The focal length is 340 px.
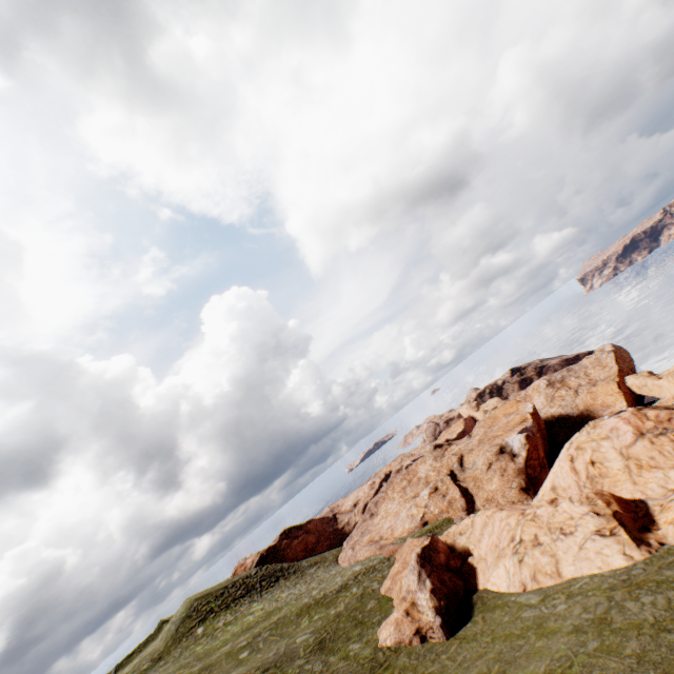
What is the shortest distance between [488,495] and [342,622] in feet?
75.4

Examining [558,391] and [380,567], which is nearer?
[380,567]

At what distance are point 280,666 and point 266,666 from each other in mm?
1069

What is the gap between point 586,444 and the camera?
26.2 m

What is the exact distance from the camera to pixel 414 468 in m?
70.8

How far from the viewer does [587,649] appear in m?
11.5

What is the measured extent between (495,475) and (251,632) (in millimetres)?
30757

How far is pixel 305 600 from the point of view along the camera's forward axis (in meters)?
33.5

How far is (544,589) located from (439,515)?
25176 mm

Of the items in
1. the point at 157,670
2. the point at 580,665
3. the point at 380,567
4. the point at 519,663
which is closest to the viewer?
the point at 580,665

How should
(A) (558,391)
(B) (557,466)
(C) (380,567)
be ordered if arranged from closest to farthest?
(B) (557,466)
(C) (380,567)
(A) (558,391)

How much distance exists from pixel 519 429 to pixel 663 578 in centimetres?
3380

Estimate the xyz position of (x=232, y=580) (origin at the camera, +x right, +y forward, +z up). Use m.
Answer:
(-16.61, 53.41, -38.64)

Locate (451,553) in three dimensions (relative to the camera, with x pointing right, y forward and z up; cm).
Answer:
(956, 2819, -1810)

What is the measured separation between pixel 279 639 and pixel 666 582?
26.9 meters

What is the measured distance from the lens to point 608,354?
202 feet

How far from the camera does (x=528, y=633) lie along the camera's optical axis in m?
14.6

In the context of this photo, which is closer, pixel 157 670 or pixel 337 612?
pixel 337 612

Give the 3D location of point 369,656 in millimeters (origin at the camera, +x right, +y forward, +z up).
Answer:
(1850, 19406, -18406)

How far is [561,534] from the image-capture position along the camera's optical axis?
780 inches

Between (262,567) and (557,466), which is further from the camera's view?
(262,567)

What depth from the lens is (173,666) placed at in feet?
116

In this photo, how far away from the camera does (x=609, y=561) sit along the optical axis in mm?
16656
